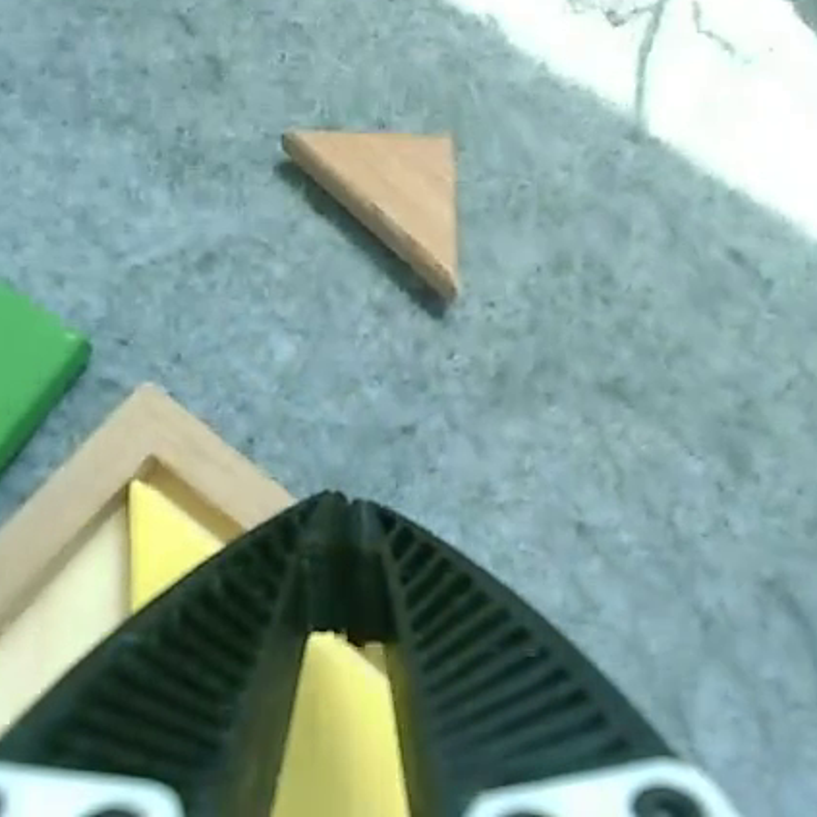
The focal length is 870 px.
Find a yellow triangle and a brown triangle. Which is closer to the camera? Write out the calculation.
Yellow triangle: pixel (344, 763), depth: about 13.3 cm
Brown triangle: pixel (394, 180), depth: about 17.2 cm
Compare the depths: 13.3 < 17.2
Closer: yellow triangle
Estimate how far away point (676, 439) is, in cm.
17.1
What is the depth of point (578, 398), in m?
0.172
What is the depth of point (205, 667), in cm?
9.1
